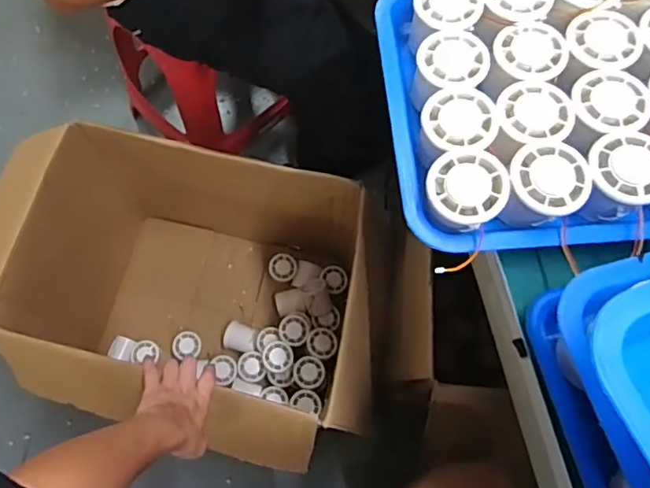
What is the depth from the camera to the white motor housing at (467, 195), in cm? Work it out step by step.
Edges: (425, 190), (510, 190)
Real size across the line of sight ~ 6.5 cm
Apparent size = 510 - 425 = 85 px
Focal length ~ 540 px
Depth = focal length * real size / apparent size = 540 * 6.5 / 85 = 41.3 cm
